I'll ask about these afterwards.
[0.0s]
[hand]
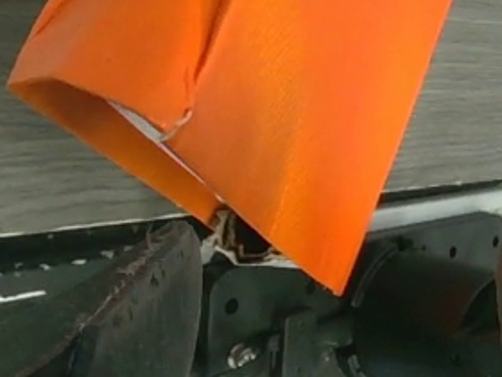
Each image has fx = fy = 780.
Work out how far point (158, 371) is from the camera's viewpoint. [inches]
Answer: 4.7
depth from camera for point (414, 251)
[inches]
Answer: 13.4
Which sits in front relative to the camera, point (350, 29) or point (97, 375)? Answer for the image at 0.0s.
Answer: point (97, 375)
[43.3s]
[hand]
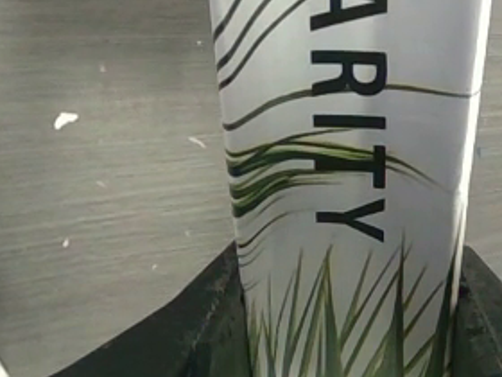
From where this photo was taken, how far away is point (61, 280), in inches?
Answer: 15.3
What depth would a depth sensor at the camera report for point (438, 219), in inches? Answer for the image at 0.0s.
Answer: 15.0
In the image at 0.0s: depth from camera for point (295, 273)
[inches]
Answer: 12.2
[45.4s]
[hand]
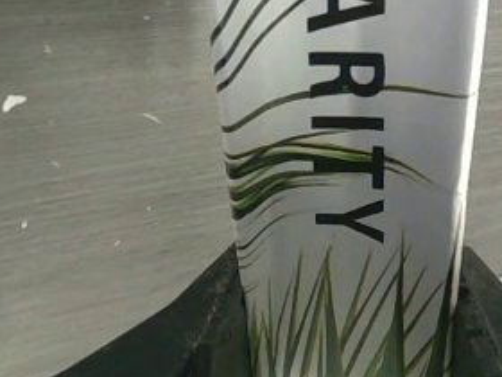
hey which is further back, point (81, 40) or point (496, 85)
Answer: point (496, 85)
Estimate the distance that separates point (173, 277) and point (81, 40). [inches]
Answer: 5.9
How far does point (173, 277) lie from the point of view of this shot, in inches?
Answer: 17.4
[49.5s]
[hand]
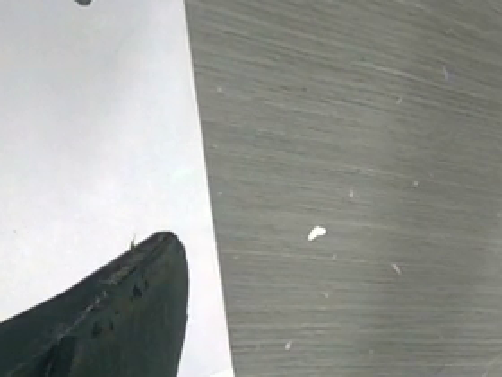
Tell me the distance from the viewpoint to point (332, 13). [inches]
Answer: 14.5
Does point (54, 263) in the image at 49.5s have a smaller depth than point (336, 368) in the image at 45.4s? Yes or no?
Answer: no
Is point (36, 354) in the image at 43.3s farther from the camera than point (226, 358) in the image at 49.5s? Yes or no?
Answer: yes
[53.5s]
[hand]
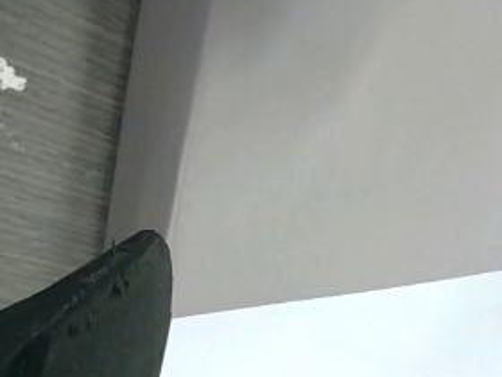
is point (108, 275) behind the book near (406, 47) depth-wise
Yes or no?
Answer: no
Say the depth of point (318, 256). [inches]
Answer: 8.8
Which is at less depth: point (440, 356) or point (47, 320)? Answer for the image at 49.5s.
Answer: point (47, 320)
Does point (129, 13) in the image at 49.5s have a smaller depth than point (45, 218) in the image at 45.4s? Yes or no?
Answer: yes
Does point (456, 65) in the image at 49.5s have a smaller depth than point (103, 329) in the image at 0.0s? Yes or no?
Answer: no
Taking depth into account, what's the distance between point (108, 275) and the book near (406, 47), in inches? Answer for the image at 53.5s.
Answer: 4.2
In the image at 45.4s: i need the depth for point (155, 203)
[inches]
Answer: 16.2
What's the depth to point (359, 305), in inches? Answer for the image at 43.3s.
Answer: 4.4
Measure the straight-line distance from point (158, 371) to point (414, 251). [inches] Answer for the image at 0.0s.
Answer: 9.3
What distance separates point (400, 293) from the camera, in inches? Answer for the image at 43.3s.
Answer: 4.3
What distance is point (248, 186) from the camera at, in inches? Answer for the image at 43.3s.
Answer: 4.1
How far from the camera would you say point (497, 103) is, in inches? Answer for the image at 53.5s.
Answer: 8.7
